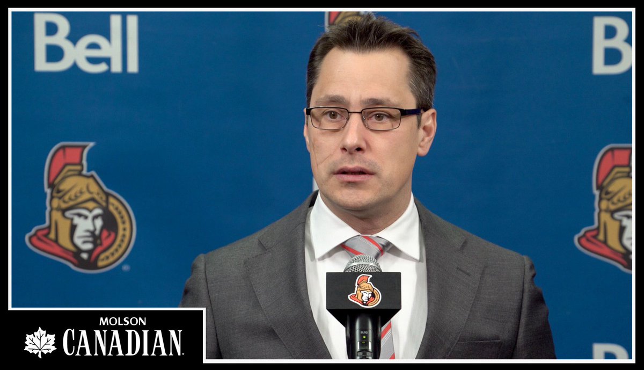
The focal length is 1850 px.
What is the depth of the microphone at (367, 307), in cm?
207.0
